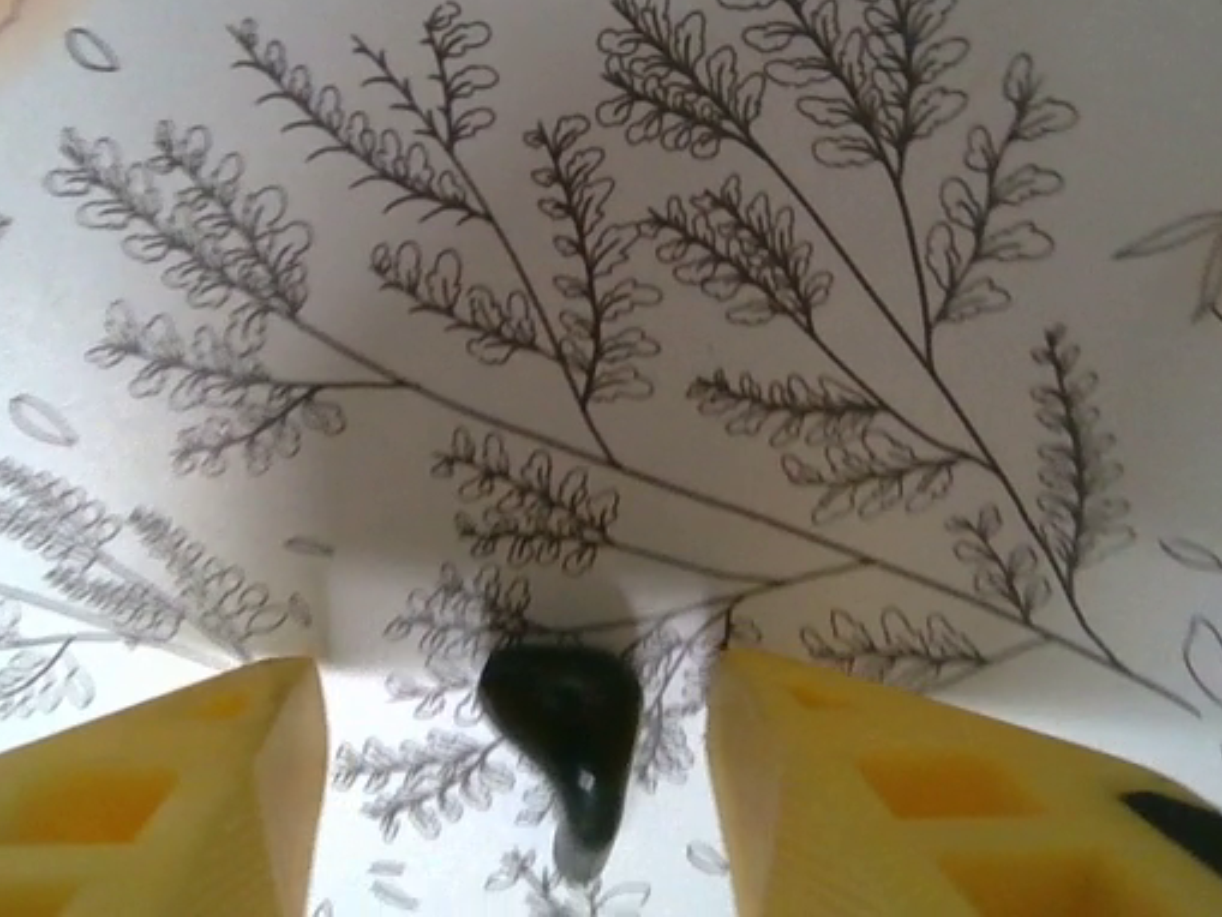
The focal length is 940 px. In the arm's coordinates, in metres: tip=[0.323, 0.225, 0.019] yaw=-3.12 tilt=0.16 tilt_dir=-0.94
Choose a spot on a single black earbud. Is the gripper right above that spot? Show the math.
Single black earbud: pixel (565, 723)
Going straight down, the gripper lands at: (519, 687)
Error right in the image: about 0.005 m
Error up in the image: about -0.002 m
Image right, in the arm's axes = (cos(yaw), sin(yaw)) = (cos(-3.12), sin(-3.12)) = (-1.000, -0.022)
Image up, in the arm's axes = (-sin(yaw), cos(yaw)) = (0.022, -1.000)
Move = error right * image right + error up * image up = 0.005 * (-1.000, -0.022) + (-0.002) * (0.022, -1.000) = (-0.005, 0.002) m
Target = tip + move = (0.323, 0.225) + (-0.005, 0.002) = (0.318, 0.227) m
Length of the move = sqrt((-0.005)^2 + 0.002^2) = 0.005 m
Lined up (within 0.02 m)? 0.005 < 0.02, so yes
